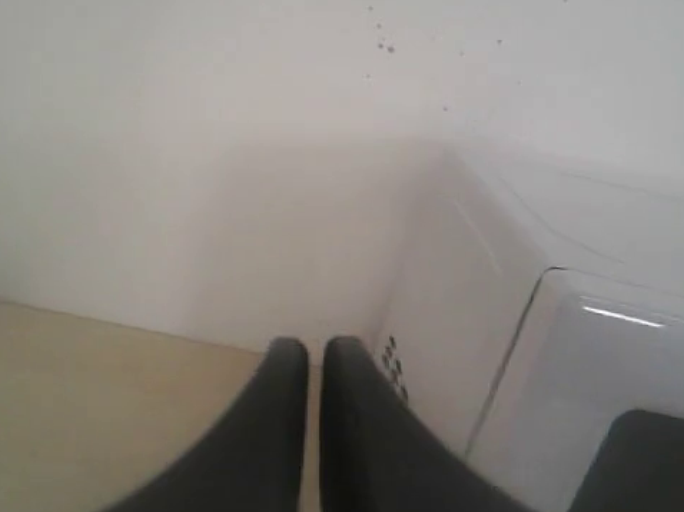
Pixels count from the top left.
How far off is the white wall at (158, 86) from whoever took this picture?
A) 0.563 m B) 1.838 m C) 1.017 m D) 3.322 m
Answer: A
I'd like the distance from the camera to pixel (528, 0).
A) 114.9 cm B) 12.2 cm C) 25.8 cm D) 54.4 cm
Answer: D
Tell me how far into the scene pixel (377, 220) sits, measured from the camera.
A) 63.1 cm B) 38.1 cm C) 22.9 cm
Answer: A
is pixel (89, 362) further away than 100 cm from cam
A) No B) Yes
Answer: A
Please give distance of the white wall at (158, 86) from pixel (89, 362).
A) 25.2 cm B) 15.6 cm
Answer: A
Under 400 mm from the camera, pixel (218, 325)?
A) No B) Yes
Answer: A
